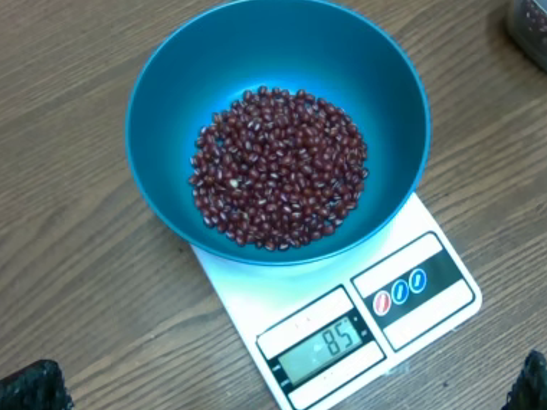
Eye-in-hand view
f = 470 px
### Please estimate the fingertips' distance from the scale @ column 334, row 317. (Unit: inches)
approx 8.5 inches

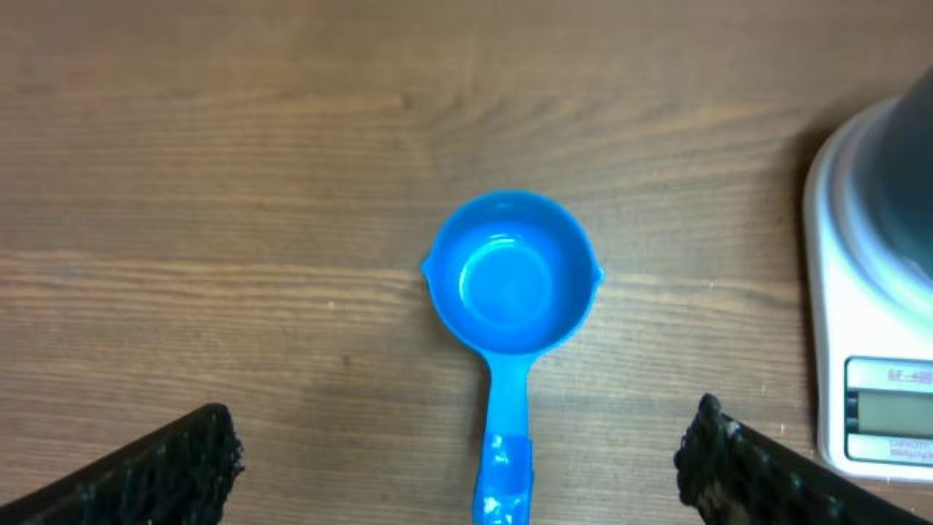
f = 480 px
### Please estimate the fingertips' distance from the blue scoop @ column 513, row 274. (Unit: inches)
approx 7.8 inches

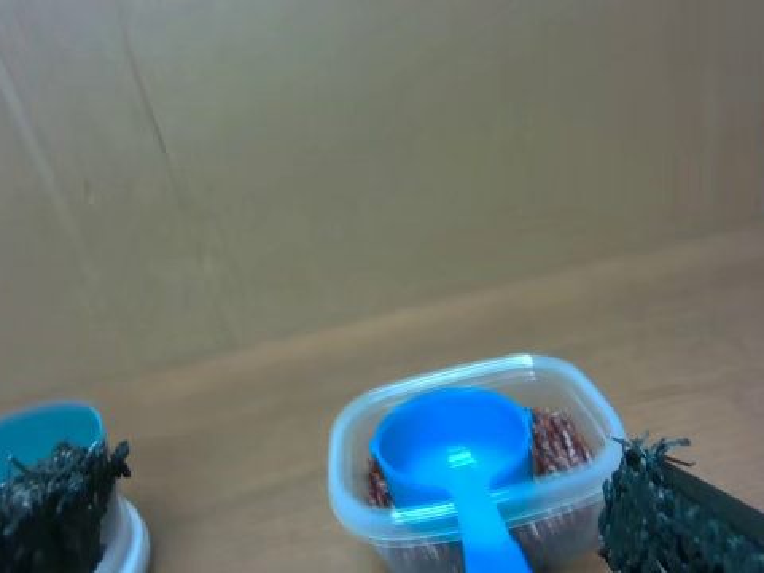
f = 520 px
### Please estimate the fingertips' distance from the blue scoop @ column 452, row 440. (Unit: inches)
approx 9.9 inches

